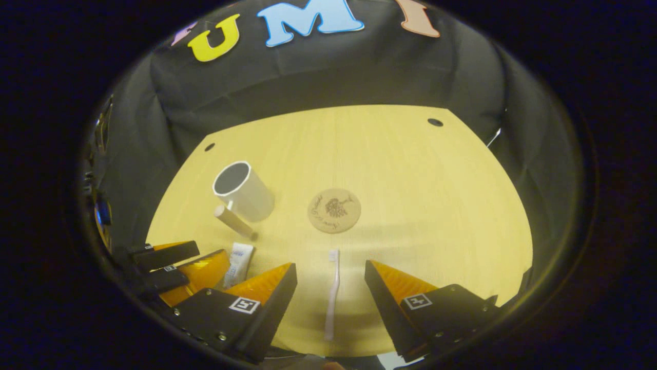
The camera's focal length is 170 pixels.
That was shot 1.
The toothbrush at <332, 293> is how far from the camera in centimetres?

16.6 centimetres.

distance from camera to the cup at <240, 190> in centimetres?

18.6 centimetres.

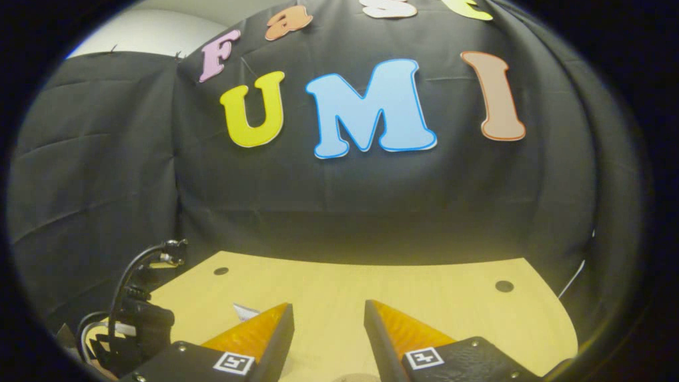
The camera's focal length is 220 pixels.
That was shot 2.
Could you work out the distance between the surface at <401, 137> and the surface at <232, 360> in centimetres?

58.4 centimetres.

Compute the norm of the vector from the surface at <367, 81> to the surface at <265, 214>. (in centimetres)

63.3 centimetres.

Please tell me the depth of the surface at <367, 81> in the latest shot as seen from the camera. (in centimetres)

55.5 centimetres.

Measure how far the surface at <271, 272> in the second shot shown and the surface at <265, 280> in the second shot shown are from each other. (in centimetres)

5.0 centimetres.

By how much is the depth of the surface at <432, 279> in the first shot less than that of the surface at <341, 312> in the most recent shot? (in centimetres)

25.3 centimetres.

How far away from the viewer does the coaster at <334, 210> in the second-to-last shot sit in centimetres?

24.4 centimetres.

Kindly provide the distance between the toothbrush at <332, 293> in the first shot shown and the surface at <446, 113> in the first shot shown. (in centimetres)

70.2 centimetres.

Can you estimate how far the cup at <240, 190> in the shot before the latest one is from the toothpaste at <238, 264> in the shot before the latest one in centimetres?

12.9 centimetres.

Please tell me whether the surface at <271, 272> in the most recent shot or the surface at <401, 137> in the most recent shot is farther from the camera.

The surface at <271, 272> in the most recent shot.

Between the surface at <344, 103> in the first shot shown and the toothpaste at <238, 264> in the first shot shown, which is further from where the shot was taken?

The surface at <344, 103> in the first shot shown.

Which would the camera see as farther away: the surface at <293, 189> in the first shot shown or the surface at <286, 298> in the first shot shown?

The surface at <293, 189> in the first shot shown.

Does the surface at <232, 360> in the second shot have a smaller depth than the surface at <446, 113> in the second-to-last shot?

Yes.

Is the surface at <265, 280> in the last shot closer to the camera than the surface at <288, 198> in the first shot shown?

No.

